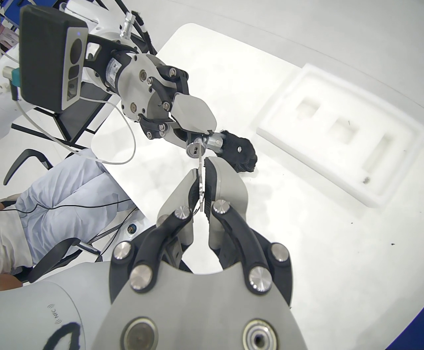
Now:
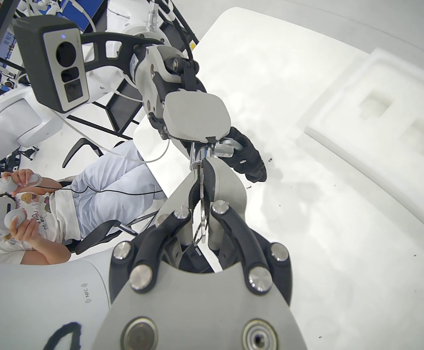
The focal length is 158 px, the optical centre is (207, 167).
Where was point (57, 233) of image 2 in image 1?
[4, 260]
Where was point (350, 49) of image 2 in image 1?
[287, 65]
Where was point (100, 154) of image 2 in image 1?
[50, 167]
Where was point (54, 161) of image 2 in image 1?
out of view
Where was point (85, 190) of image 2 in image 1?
[34, 208]
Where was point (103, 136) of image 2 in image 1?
[50, 147]
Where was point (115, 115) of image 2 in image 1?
[66, 124]
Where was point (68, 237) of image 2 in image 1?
[18, 264]
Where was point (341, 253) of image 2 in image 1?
[294, 229]
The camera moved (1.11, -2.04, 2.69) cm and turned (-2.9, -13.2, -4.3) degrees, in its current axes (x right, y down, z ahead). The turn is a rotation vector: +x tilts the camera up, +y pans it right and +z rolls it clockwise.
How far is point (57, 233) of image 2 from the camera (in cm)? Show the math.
In image 1: (4, 260)
Lens distortion: too large to triangulate
Depth ≈ 65.1 cm
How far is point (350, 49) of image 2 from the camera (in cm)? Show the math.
In image 1: (287, 65)
Lens distortion: too large to triangulate
Depth ≈ 32.2 cm
